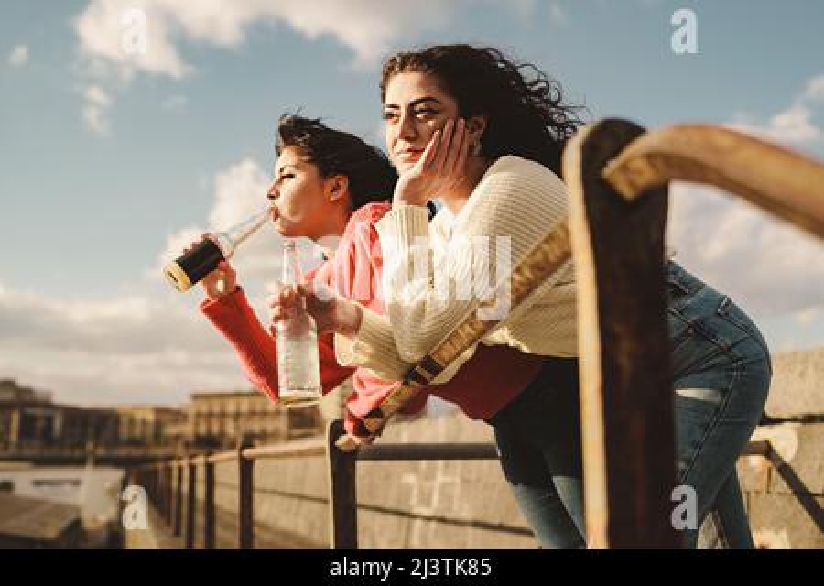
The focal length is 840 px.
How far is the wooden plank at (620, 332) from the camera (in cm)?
75.7
